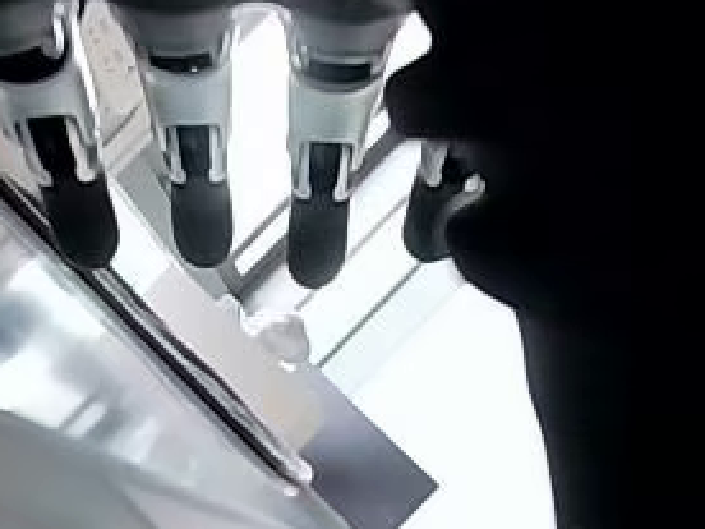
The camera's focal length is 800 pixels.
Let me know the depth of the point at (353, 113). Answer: 161 millimeters
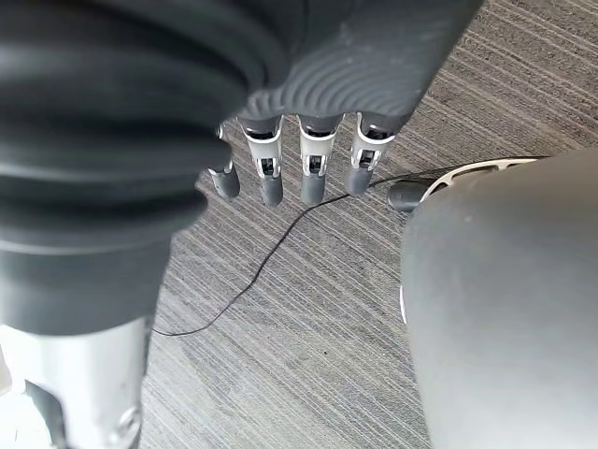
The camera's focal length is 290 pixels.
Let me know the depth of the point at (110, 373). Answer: 60 millimeters
